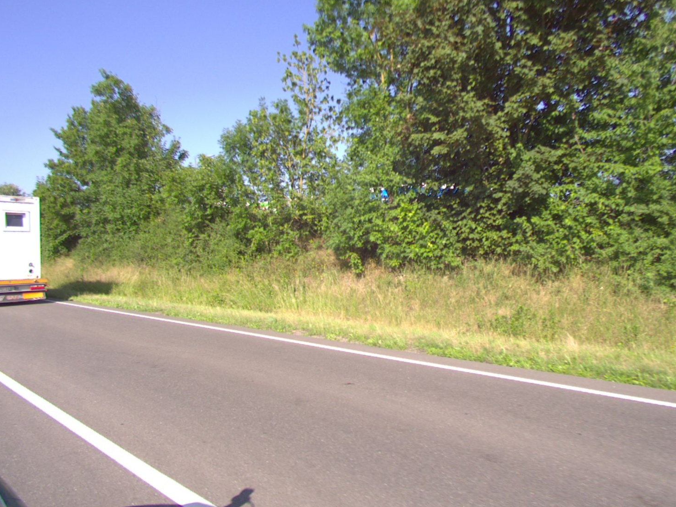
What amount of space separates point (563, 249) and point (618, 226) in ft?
3.55

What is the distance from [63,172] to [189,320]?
22133mm

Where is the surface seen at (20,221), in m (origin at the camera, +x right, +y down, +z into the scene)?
(-9.79, -0.95, 14.52)

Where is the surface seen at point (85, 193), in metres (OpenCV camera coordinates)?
(-15.63, -3.64, 28.99)

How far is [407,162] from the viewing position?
1405 cm

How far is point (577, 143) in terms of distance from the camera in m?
10.2

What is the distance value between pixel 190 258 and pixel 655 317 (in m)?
16.1

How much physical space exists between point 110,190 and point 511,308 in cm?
2240

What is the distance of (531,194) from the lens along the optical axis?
9.86 meters

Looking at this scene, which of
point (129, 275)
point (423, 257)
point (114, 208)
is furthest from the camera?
point (114, 208)

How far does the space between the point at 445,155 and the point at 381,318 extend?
538cm

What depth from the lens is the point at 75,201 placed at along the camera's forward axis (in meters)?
26.1

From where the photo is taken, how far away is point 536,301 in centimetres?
913

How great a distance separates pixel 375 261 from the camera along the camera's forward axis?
14.1 meters

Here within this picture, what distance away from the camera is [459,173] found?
11.6 m

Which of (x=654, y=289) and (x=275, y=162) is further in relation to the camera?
(x=275, y=162)

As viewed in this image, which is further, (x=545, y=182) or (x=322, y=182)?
(x=322, y=182)

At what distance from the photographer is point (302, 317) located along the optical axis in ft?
39.0

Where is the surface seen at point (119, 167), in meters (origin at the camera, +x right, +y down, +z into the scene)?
(-11.89, -4.57, 25.50)

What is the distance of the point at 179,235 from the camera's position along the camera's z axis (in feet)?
66.5

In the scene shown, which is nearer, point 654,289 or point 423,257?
point 654,289

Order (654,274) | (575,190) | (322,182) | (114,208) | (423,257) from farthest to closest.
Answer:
(114,208)
(322,182)
(423,257)
(575,190)
(654,274)

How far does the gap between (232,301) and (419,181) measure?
648 cm
